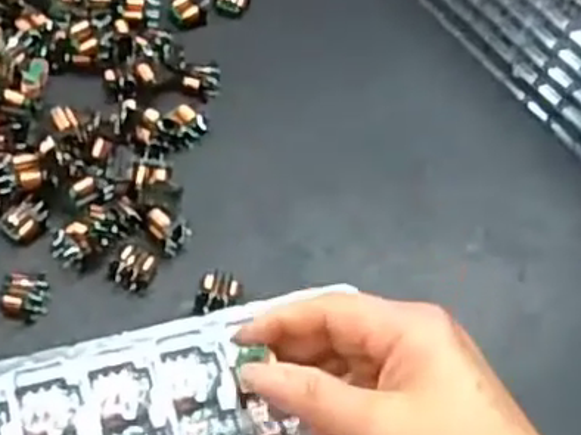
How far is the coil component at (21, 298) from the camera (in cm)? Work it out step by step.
Endpoints: (25, 272), (25, 322)
Real size ≈ 2.4 cm
Apparent size = 322 - 272 = 50 px
Focal length ≈ 870 px
Distance = focal length * real size / apparent size = 870 * 2.4 / 50 = 41.8 cm
